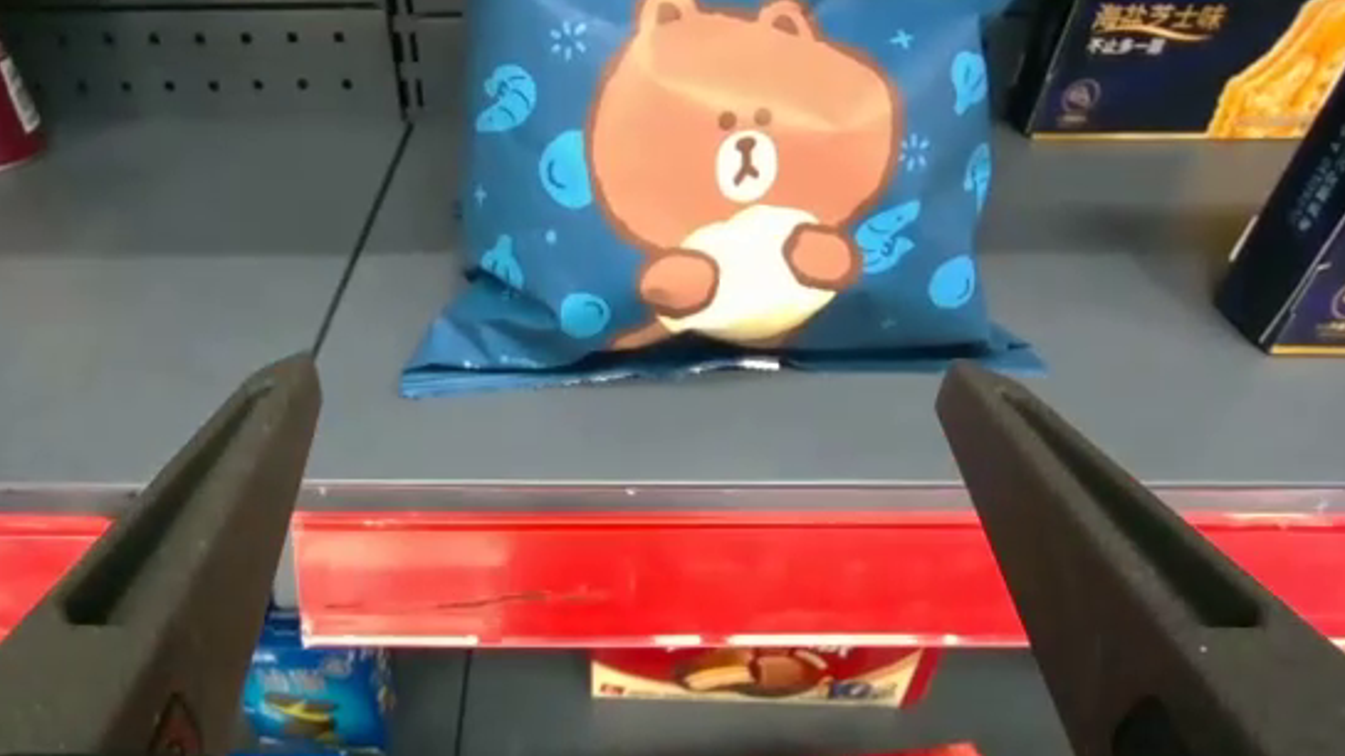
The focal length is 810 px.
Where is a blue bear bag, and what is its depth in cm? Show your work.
Pixel: (733, 151)
Edges: (466, 178), (991, 169)
Size in pixels = √((991 - 466)² + (178 - 169)²) = 525 px
Physical size ≈ 15.9 cm
Distance from the camera = focal length × physical size / size in pixels = 810 × 15.9 / 525 = 24.5 cm
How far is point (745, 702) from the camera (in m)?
0.62
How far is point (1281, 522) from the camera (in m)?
0.23
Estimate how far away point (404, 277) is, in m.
0.32
